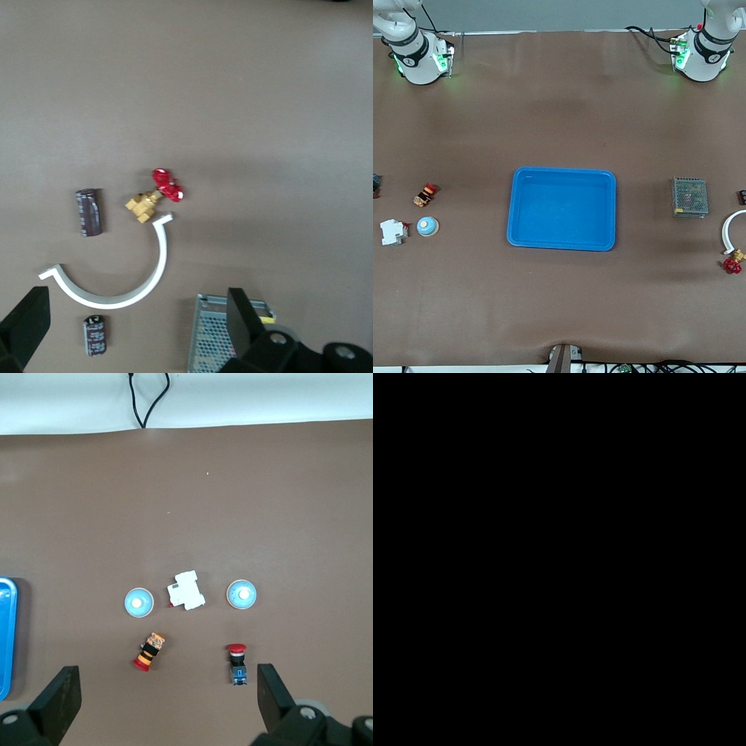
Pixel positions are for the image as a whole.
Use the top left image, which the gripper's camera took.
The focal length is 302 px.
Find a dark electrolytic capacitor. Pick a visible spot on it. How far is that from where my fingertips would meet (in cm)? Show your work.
Where the fingertips would meet: at (138, 303), depth ≈ 16.4 cm
Dark electrolytic capacitor: at (88, 212), depth ≈ 39.9 cm
Forward = object depth - fingertip depth = 39.9 - 16.4 = 23.5 cm
Right of the fingertips ≈ -8.0 cm
Down from the fingertips ≈ -3.2 cm
Straight-line distance = √(forward² + right² + down²) = √(23.5² + (-8.0)² + (-3.2)²) = 25.0 cm
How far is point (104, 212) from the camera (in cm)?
42.4
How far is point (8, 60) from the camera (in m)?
0.40
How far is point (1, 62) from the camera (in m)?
0.40
